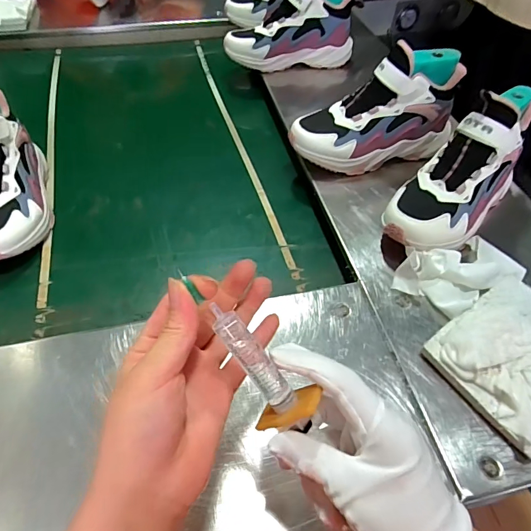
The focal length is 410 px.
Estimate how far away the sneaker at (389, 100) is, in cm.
58.5
